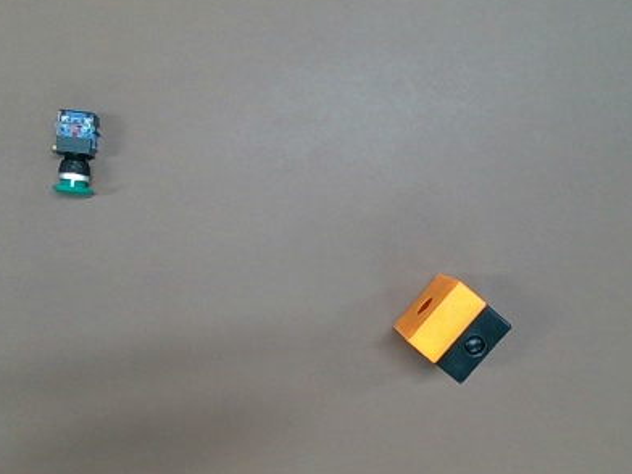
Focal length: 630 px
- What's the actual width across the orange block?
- About 71mm.
